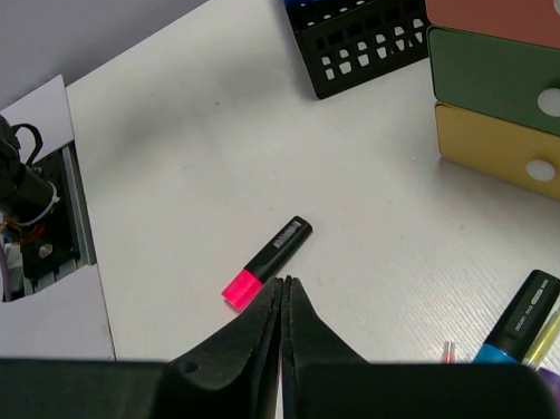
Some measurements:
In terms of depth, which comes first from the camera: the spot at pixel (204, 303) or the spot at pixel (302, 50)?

The spot at pixel (204, 303)

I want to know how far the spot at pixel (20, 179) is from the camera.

Approx. 52.0 cm

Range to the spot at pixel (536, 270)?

Approx. 32.2 cm

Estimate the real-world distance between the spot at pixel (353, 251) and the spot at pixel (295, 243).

Approx. 5.5 cm

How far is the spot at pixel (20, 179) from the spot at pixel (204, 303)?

Approx. 27.6 cm

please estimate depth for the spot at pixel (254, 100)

Approx. 56.3 cm

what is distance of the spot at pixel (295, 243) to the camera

Approx. 41.3 cm

